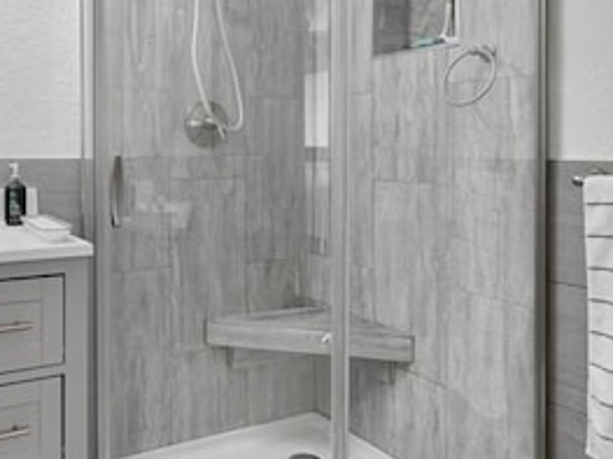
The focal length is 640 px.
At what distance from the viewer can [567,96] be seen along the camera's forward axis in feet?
5.43

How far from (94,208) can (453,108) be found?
101 centimetres

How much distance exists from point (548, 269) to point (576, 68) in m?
0.49

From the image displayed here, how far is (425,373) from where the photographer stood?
1732 millimetres

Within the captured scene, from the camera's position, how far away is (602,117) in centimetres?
159

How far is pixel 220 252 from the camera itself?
1624mm

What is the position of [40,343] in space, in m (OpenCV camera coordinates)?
(-0.59, 0.25, 1.38)

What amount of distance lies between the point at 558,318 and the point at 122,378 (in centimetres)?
111

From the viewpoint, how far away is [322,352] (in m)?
1.59

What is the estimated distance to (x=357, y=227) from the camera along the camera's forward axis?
5.08 feet

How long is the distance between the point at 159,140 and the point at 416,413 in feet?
3.05

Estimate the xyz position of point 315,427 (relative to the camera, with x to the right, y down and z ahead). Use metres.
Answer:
(0.00, 0.46, 1.63)

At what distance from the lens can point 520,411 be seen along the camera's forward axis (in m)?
1.74

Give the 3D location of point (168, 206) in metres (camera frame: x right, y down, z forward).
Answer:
(-0.36, -0.06, 1.61)

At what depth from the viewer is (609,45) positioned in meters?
1.56

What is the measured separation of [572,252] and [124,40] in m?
1.22

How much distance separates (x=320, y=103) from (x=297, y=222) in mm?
292

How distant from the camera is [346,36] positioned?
1472 mm
